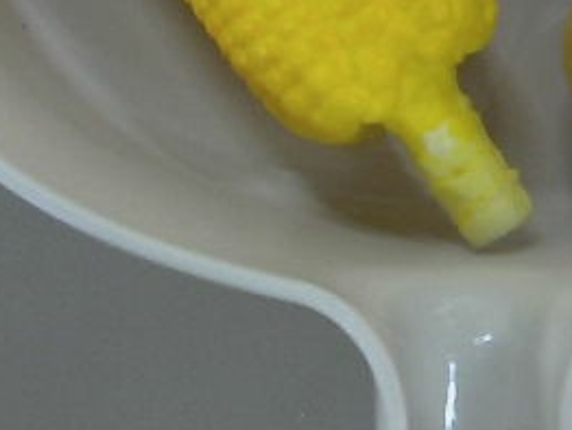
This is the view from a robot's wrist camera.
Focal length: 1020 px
Q: Between pixel (429,199) and pixel (138,291), what's closest to the camera?
A: pixel (429,199)
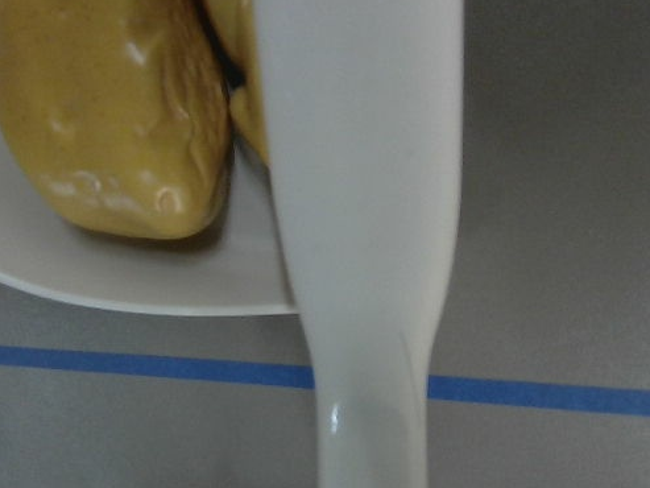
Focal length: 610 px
Q: Between pixel (69,464) and pixel (553,453), what's closest to the camera?
A: pixel (553,453)
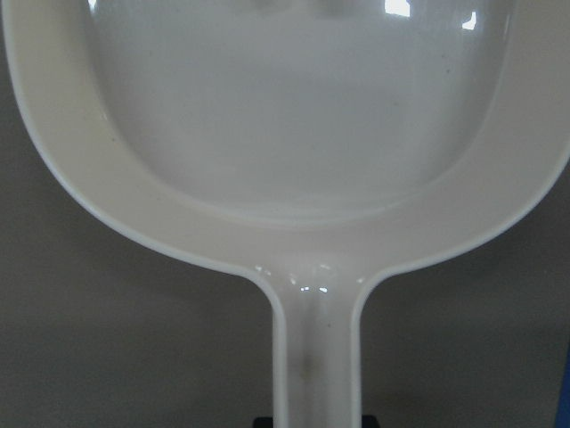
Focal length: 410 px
Q: Between pixel (406,387) and pixel (138,68), what's closest to the camera?
A: pixel (138,68)
